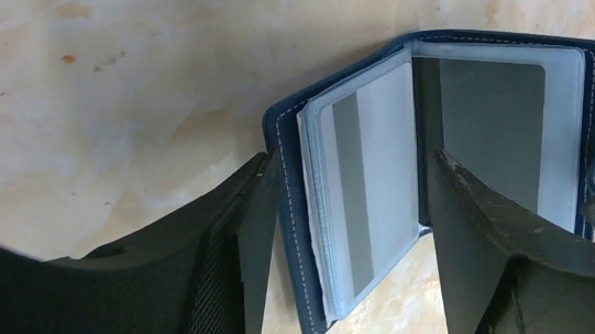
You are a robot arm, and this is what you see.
From fingertips to the card holder seen at x=486, y=95, what's the distance, in centimeters? -> 6.3 cm
